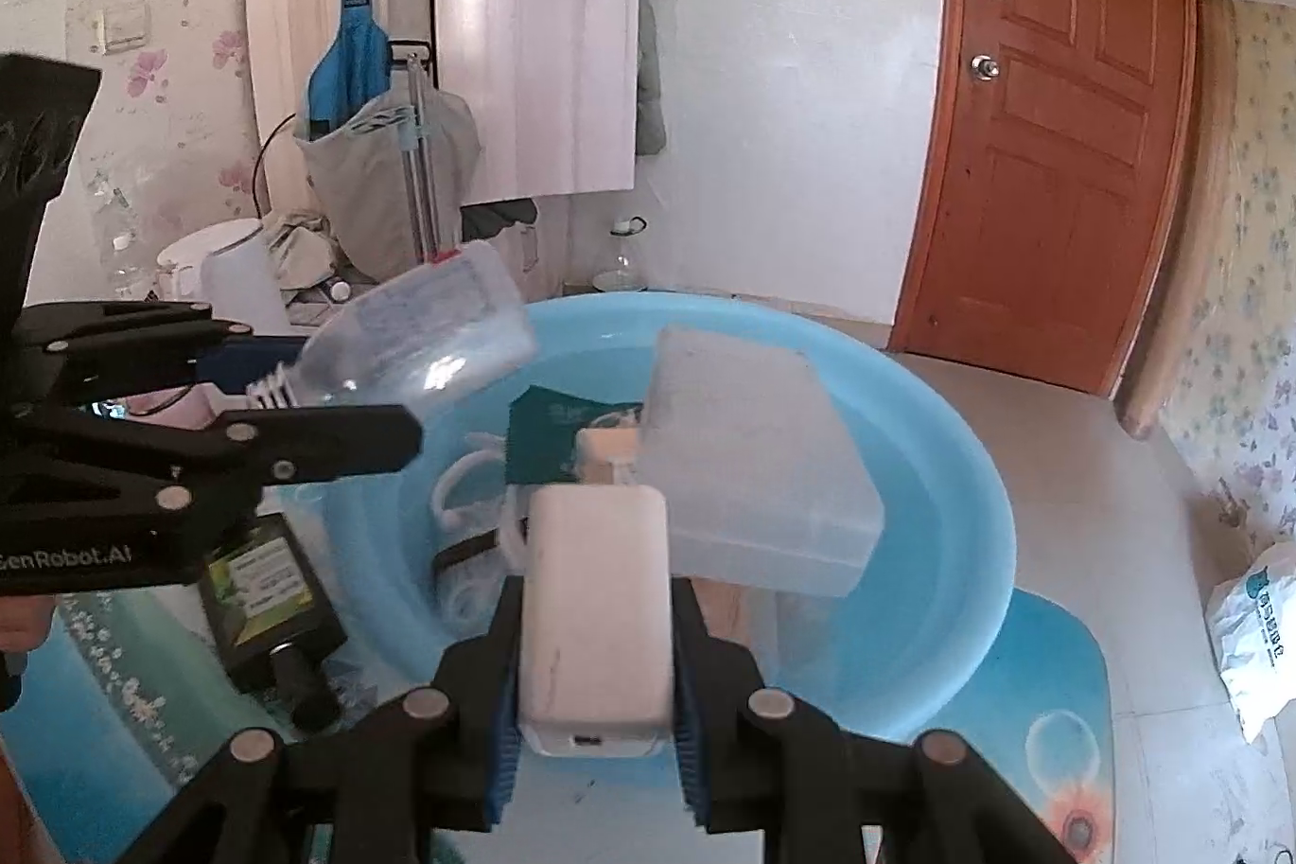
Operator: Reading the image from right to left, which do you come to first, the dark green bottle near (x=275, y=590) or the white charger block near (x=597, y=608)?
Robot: the white charger block
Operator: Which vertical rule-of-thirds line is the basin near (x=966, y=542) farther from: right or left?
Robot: left
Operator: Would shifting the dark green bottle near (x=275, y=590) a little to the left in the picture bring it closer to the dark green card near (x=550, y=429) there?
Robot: no
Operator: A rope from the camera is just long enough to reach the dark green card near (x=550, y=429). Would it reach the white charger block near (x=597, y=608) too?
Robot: yes
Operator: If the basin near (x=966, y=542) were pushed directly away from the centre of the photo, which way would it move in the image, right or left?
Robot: right
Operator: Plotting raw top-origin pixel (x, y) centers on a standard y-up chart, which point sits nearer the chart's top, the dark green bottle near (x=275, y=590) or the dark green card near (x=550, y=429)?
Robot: the dark green bottle
